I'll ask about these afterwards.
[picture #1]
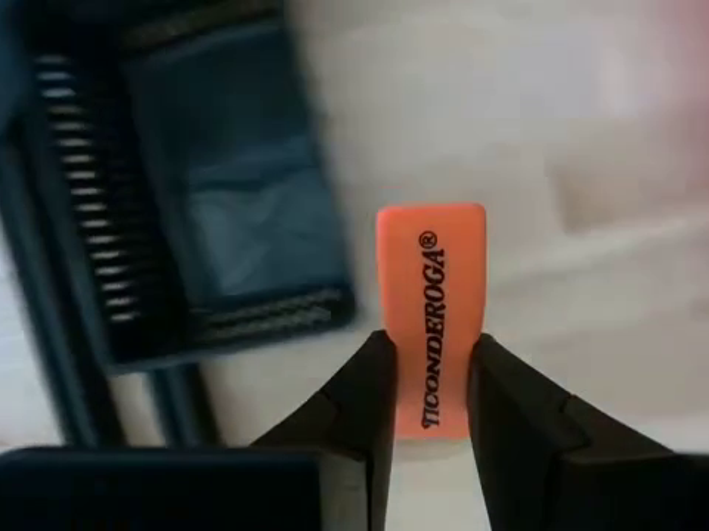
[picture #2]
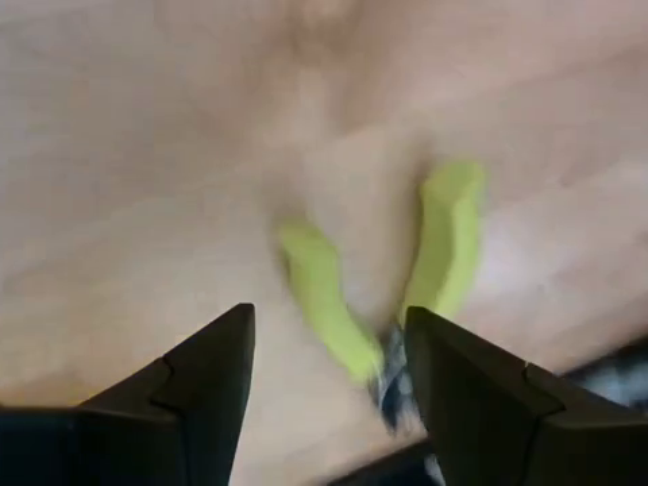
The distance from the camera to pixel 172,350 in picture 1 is 20.8 cm.
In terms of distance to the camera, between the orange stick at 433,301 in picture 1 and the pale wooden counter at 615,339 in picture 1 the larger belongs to the pale wooden counter.
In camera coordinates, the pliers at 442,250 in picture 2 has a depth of 16.7 cm.
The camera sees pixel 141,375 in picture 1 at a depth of 25.7 cm.
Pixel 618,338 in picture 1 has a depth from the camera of 21.1 cm.
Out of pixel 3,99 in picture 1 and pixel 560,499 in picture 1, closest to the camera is pixel 560,499 in picture 1.
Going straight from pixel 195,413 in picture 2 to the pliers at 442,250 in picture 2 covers 12.6 cm.
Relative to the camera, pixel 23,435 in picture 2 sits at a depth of 3.3 cm.
